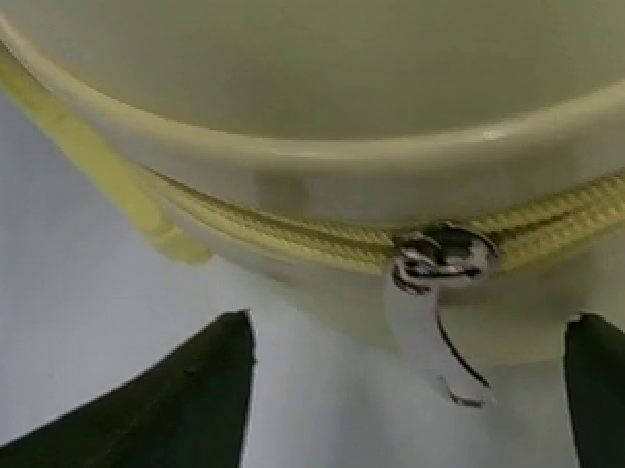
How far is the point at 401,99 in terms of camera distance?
8.7 cm

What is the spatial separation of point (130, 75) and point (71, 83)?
15 millimetres

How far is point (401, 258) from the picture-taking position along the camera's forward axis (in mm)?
111

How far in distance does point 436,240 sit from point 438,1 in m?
0.039

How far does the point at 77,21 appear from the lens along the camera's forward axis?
0.315ft

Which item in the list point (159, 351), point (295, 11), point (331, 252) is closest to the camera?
point (295, 11)

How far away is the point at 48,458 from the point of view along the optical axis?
0.286ft

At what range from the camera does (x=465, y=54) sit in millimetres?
82

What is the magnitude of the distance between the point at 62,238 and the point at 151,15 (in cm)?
22.3

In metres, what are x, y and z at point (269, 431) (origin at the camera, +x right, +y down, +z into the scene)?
(-0.012, 0.057, 0.238)

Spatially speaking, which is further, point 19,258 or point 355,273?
point 19,258

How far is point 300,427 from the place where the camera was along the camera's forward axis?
0.235 m

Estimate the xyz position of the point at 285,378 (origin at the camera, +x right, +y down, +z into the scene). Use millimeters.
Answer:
(-7, 43, 244)

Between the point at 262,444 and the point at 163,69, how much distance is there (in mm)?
163

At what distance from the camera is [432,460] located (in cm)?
21.9

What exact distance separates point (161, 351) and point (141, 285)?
0.026 m

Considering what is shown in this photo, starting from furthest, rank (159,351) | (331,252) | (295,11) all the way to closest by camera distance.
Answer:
1. (159,351)
2. (331,252)
3. (295,11)

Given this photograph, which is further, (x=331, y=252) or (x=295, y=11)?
(x=331, y=252)

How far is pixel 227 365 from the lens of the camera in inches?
5.21

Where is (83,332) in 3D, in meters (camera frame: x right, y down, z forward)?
(-0.073, 0.032, 0.276)

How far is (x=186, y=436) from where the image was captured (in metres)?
0.110

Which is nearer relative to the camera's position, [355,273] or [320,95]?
[320,95]

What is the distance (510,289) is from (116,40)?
7.0 centimetres
